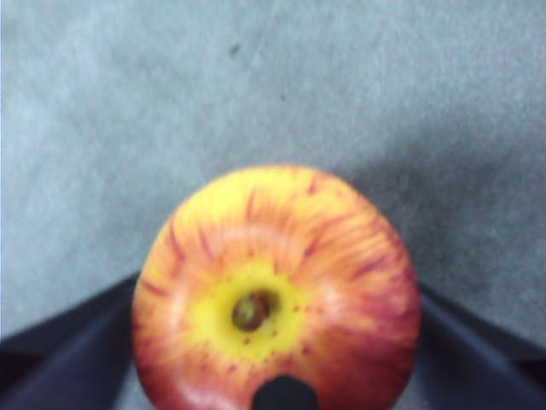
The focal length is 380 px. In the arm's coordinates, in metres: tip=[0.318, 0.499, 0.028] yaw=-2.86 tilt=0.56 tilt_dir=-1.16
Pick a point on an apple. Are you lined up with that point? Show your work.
Apple: at (275, 273)
Spot straight below the gripper: (279, 278)
Gap right in the picture ≈ 0.003 m
Gap up in the picture ≈ 0.001 m
Picture right, in the arm's axes = (cos(yaw), sin(yaw)) = (cos(-2.86), sin(-2.86)) = (-0.961, -0.278)
Picture up, in the arm's axes = (-sin(yaw), cos(yaw)) = (0.278, -0.961)
Move = gap right * picture right + gap up * picture up = 0.003 * (-0.961, -0.278) + 0.001 * (0.278, -0.961) = (-0.003, -0.002) m
Goal = tip + move = (0.318, 0.499) + (-0.003, -0.002) = (0.315, 0.497) m
Length of the move = sqrt((-0.003)^2 + (-0.002)^2) = 0.004 m
Lined up (within 0.02 m)? 0.004 < 0.02, so yes
